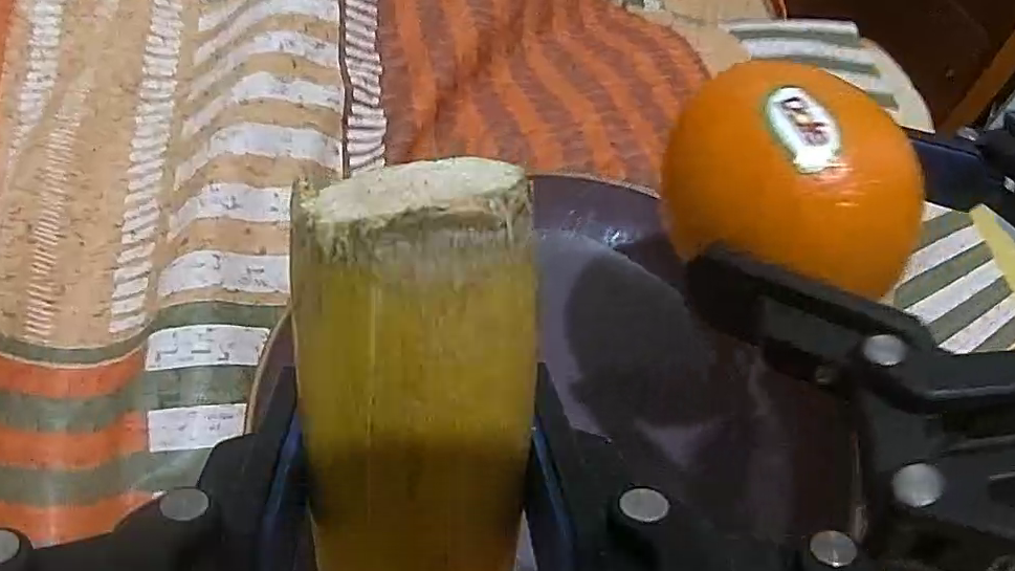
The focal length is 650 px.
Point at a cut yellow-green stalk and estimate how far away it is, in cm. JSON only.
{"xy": [416, 350], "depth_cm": 8.4}
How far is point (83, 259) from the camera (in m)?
0.209
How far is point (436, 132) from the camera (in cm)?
25.4
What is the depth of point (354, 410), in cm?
8.7
